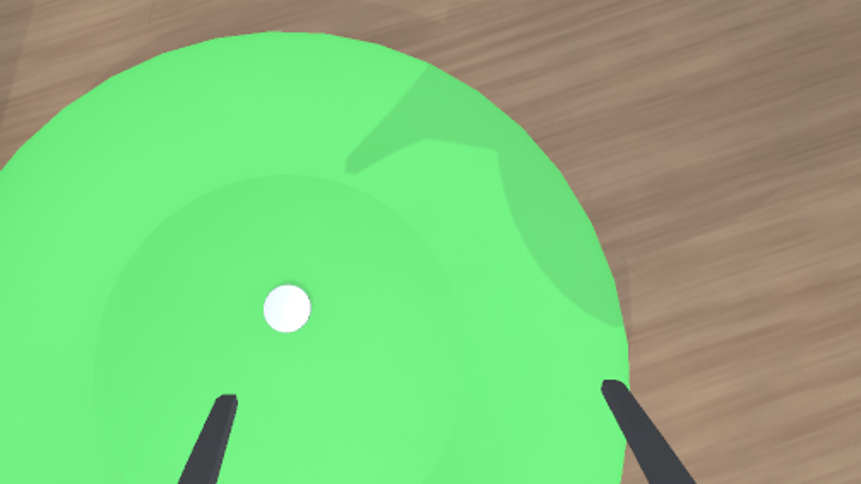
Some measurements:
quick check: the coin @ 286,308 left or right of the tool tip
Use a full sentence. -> To line up with the coin @ 286,308, the gripper must shift left.
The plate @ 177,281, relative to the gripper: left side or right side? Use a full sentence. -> Measured against the claw, the plate @ 177,281 lies left.
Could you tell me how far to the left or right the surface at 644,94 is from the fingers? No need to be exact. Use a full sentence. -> Laterally, the surface at 644,94 lies away from the gripper tips by 11 cm to the right.
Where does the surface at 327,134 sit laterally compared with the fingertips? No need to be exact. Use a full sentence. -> The left/right displacement of the surface at 327,134 relative to the tool tip is 3 cm to the left.
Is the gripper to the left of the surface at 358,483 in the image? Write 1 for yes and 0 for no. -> 0
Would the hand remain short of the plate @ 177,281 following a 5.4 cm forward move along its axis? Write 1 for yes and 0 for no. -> 1
